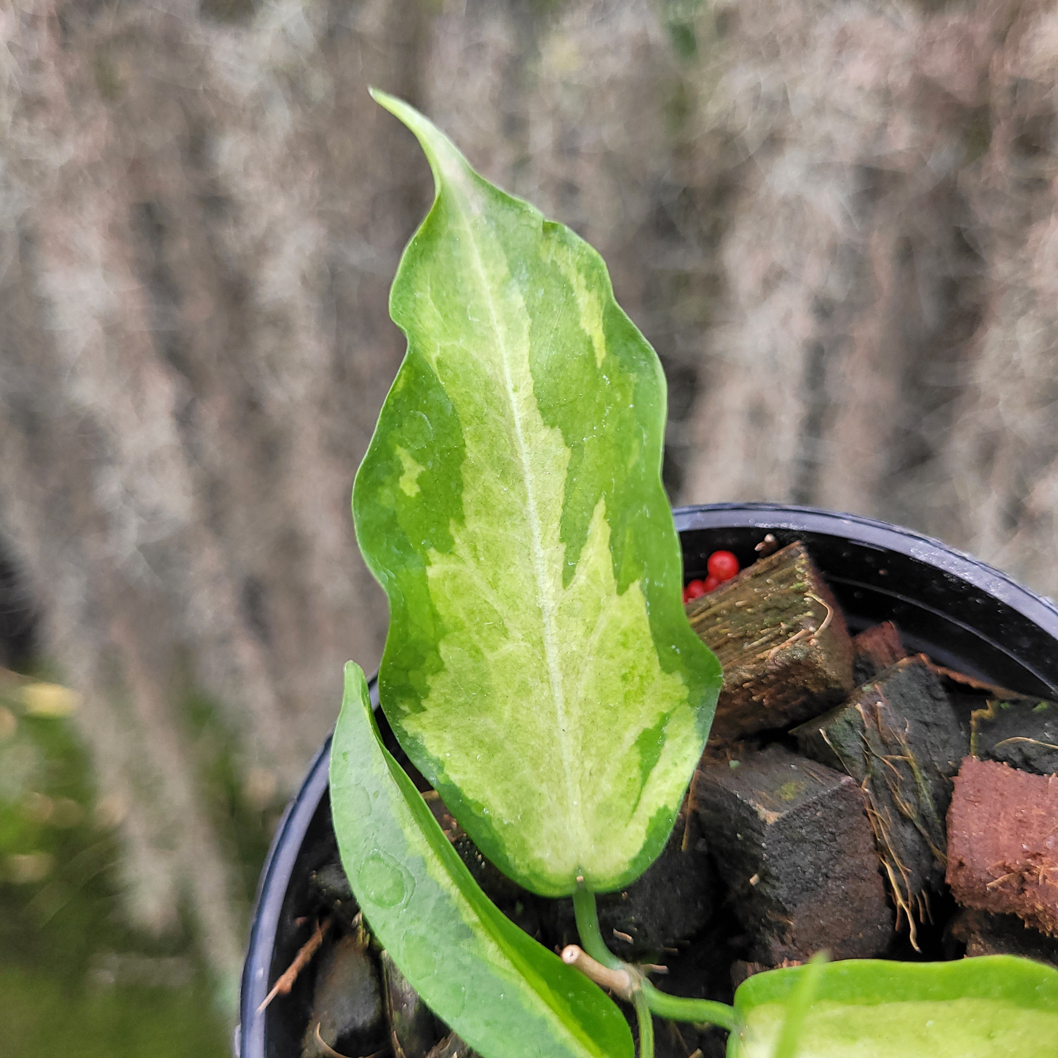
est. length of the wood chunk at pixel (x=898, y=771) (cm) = 3
